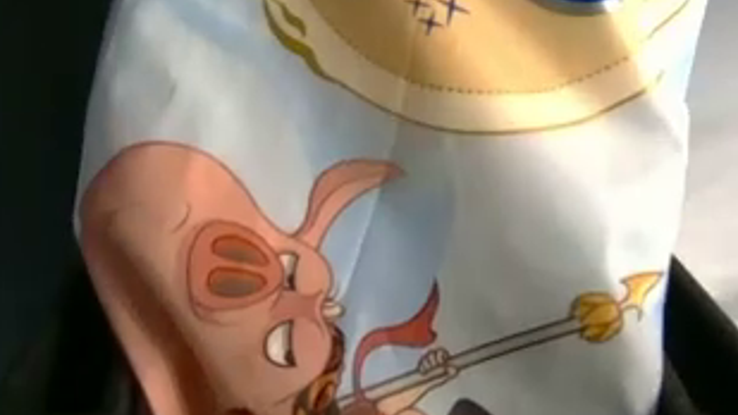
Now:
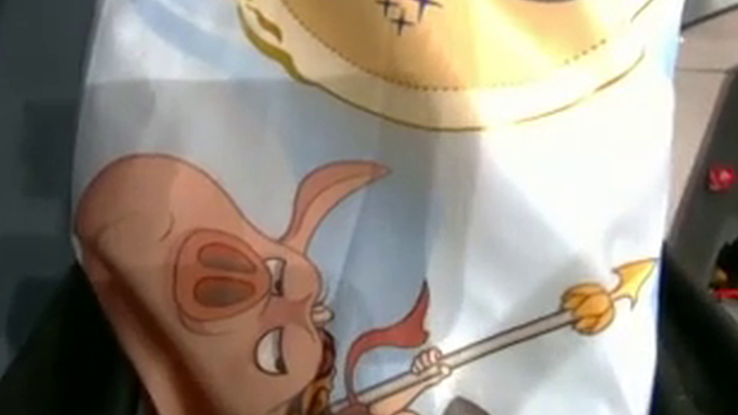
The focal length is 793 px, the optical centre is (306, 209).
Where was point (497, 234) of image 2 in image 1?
moved
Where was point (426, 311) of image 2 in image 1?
moved
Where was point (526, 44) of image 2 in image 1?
moved
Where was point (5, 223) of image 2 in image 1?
out of view
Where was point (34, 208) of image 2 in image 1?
out of view
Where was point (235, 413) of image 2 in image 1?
moved
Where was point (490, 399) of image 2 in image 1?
moved
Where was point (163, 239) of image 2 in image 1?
moved
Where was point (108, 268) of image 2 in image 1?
on the gripper
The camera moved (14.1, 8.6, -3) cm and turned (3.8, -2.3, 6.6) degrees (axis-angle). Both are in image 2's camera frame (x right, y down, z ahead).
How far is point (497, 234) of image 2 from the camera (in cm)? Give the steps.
Same point in image 1: it moved, so can't triangulate
Depth ≈ 8.4 cm
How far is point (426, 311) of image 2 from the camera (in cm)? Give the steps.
Same point in image 1: it moved, so can't triangulate
Depth ≈ 8.6 cm
